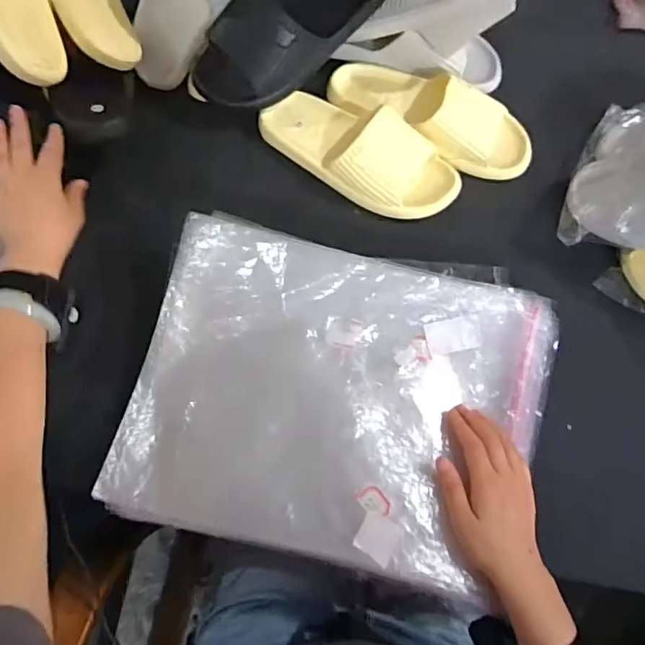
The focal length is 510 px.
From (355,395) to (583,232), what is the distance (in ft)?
1.02

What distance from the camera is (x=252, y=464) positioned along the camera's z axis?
477 mm

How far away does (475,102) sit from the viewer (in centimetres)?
60.4

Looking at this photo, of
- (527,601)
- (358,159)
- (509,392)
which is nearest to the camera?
(527,601)

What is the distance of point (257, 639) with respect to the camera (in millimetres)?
578

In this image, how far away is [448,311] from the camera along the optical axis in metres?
0.53

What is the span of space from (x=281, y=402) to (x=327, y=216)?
23.9cm

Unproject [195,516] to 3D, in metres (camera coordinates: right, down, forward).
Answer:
(-0.112, 0.171, 0.450)

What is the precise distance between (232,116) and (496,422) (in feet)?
1.55

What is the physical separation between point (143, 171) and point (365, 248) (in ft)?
0.90

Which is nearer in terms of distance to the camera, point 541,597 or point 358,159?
point 541,597

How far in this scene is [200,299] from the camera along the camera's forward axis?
516 mm

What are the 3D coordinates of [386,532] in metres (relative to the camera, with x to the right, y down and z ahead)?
(0.057, 0.188, 0.459)

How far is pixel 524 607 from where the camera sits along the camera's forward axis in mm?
429

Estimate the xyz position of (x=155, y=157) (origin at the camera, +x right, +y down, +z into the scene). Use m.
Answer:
(-0.196, -0.194, 0.599)

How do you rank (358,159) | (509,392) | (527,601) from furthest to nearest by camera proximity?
(358,159) → (509,392) → (527,601)

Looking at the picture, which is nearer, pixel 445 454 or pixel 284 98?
pixel 445 454

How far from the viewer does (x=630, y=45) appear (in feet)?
2.43

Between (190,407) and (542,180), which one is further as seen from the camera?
(542,180)

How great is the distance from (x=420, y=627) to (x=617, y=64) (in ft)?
2.69

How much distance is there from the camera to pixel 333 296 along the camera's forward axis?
1.732ft

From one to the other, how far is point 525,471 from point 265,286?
1.018ft
